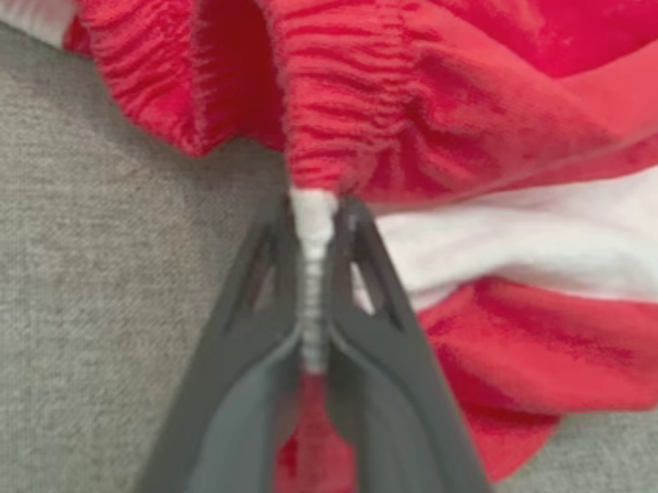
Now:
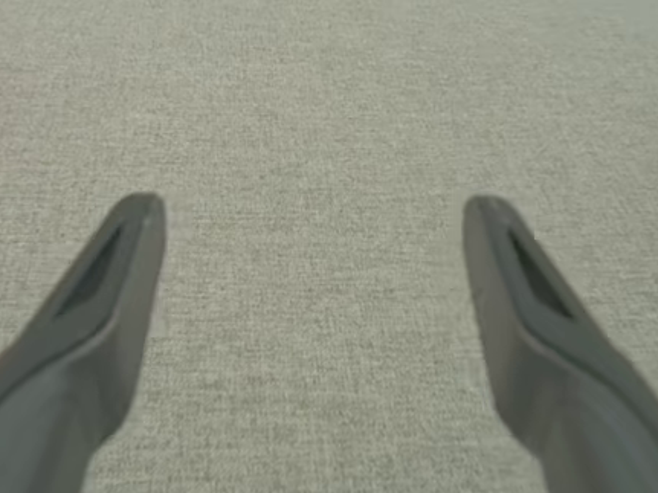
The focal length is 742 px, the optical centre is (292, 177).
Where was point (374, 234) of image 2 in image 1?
out of view
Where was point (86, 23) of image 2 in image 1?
out of view
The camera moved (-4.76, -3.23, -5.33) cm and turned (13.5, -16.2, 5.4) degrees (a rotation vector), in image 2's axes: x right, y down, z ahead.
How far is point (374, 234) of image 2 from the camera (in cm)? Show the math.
Same point in image 1: out of view, so can't triangulate
Depth ≈ 24.1 cm
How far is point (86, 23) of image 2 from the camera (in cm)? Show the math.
Same point in image 1: out of view, so can't triangulate
Depth ≈ 34.4 cm
